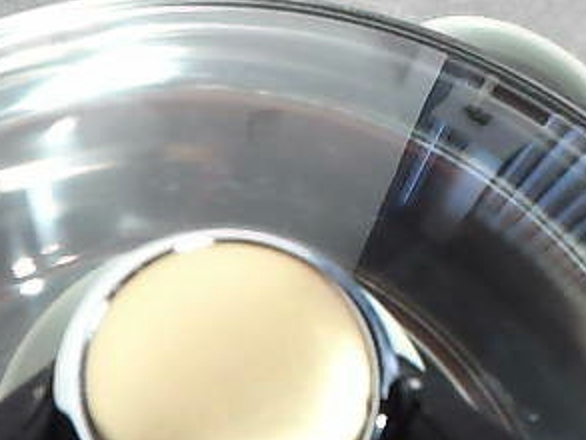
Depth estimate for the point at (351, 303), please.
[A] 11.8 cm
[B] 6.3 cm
A
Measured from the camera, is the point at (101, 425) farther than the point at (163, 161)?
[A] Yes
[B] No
B
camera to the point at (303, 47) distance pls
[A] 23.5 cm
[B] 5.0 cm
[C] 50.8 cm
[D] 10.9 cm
A
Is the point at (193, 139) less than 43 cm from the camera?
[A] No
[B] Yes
B
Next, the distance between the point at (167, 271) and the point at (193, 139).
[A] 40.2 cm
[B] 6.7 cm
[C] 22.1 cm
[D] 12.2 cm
D
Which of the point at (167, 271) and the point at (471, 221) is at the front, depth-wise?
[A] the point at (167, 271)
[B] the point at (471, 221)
A
